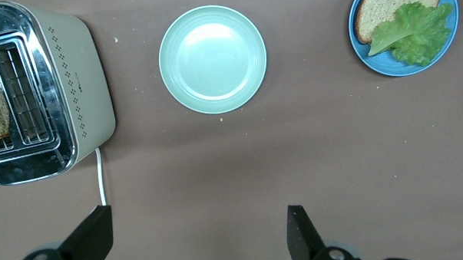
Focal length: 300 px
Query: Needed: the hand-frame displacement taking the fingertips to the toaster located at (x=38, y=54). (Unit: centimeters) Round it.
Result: It's 23 cm to the left, 10 cm up and 24 cm forward.
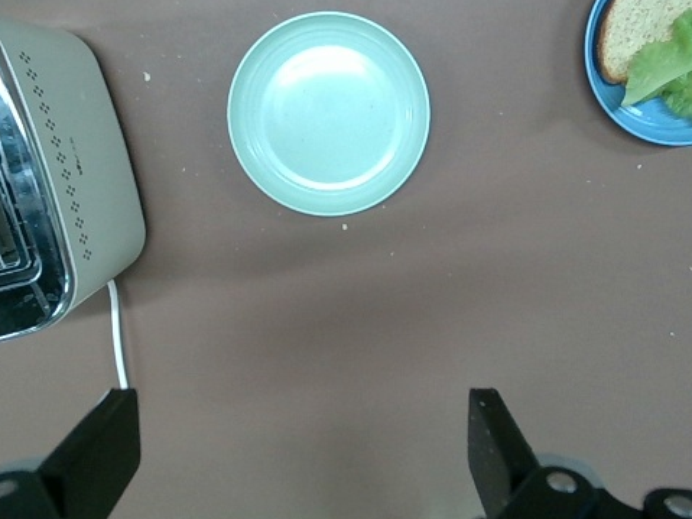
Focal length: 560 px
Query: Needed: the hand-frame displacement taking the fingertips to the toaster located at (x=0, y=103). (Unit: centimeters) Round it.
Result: It's 23 cm to the left, 10 cm up and 24 cm forward.
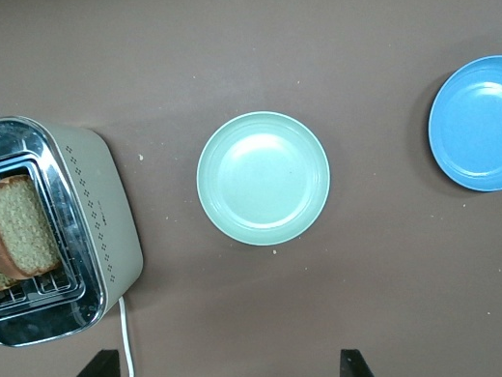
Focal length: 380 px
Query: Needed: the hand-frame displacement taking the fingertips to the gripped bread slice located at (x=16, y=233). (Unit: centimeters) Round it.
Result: It's 23 cm to the left, 3 cm up and 21 cm forward.
